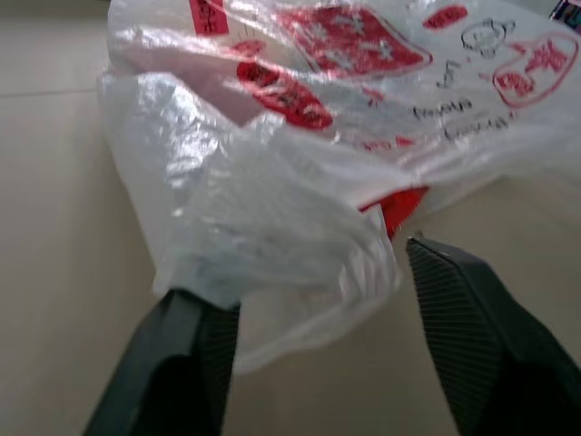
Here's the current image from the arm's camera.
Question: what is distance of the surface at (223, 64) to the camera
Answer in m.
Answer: The depth is 0.182 meters.

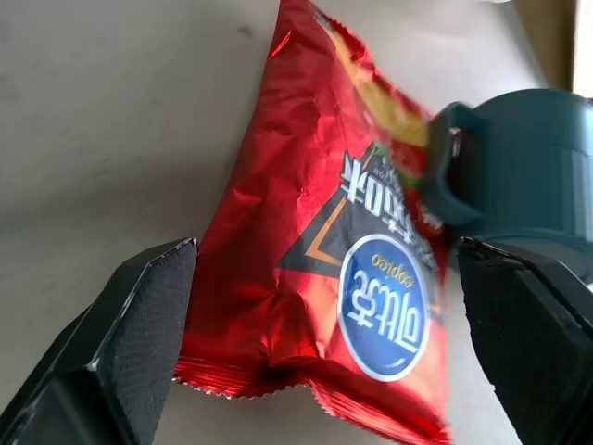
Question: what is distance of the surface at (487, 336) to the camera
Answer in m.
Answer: The depth is 0.084 meters.

